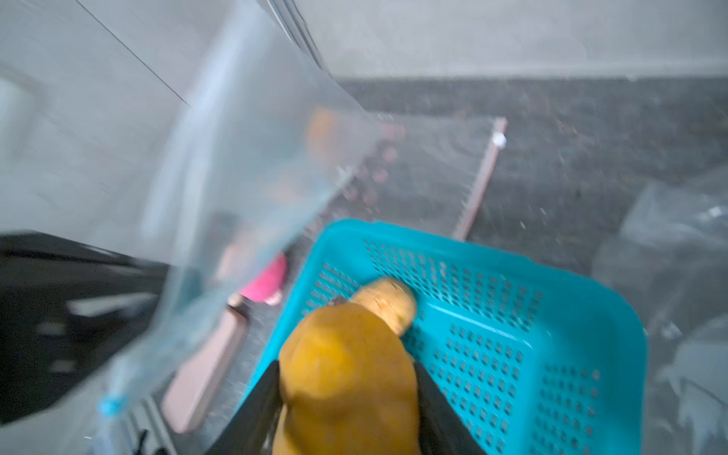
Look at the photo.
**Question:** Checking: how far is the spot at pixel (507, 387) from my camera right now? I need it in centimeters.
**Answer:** 24.4 cm

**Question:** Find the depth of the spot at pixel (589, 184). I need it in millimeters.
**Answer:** 292 mm

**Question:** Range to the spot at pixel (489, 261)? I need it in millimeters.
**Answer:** 205 mm

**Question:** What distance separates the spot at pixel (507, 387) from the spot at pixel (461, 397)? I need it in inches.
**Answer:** 9.0 in

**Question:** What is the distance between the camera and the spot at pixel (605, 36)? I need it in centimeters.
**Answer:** 32.8 cm

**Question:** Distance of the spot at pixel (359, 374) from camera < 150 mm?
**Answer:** yes

